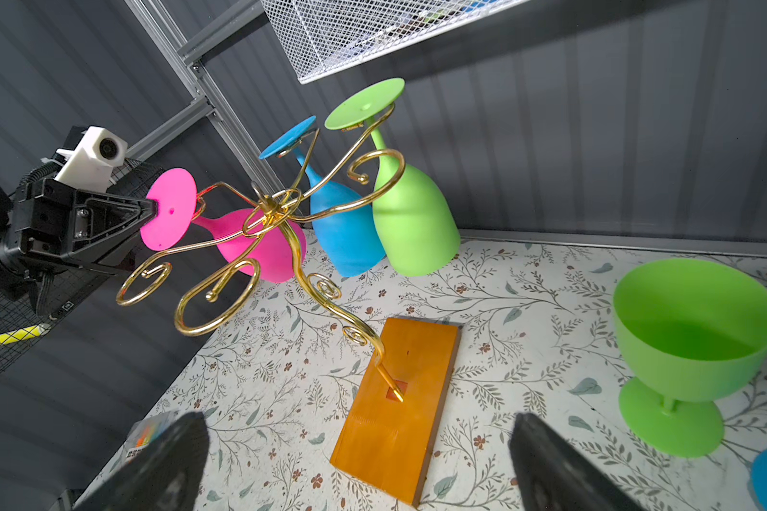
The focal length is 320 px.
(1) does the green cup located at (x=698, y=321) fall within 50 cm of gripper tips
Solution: Yes
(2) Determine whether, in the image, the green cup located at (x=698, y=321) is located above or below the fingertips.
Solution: Above
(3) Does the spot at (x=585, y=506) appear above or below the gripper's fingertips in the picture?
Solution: Below
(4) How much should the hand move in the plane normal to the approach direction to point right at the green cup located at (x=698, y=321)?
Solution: Right by 27.8 cm and down by 8.0 cm
